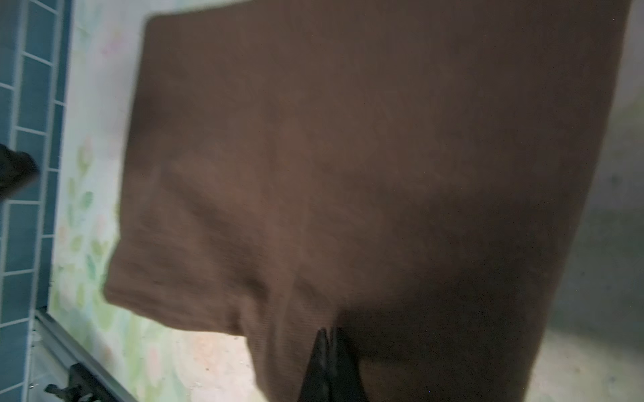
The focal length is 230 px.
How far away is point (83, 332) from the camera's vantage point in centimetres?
35.9

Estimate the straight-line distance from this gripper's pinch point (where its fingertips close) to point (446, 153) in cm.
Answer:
9.4

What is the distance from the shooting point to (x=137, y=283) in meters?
0.18

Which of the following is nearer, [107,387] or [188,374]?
[188,374]

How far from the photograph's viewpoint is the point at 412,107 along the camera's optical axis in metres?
0.11

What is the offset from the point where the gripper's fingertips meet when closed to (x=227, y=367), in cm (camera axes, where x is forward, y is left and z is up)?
(12.3, 9.3, -9.3)

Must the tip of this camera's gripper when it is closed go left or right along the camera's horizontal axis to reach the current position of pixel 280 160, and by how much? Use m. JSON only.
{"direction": "left", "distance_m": 0.026}

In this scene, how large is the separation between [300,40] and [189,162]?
0.341ft

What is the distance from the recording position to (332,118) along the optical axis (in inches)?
4.82

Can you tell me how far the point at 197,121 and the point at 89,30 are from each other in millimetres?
441

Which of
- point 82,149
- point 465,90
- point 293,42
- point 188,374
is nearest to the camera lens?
point 465,90

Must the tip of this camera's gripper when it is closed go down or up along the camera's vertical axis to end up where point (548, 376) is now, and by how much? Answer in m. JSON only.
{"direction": "down", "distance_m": 0.031}

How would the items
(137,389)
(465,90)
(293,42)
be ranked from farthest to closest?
1. (137,389)
2. (293,42)
3. (465,90)

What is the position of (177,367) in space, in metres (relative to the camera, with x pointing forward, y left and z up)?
(0.252, 0.166, -0.167)

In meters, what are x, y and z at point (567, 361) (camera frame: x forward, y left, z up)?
(0.114, -0.122, -0.073)

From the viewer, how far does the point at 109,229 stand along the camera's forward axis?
1.089 feet

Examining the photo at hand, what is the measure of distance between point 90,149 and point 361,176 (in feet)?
1.59

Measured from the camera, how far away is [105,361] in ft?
1.07

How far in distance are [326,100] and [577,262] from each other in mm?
149

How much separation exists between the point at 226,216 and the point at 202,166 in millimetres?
37

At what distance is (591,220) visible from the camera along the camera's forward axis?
0.357ft

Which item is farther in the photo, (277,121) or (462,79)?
(277,121)

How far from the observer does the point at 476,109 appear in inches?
4.09

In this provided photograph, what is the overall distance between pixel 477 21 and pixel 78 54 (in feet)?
2.02

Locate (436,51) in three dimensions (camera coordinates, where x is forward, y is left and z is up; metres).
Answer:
(0.108, -0.053, 0.070)

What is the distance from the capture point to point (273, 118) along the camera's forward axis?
138mm

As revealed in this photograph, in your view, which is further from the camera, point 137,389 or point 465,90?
point 137,389
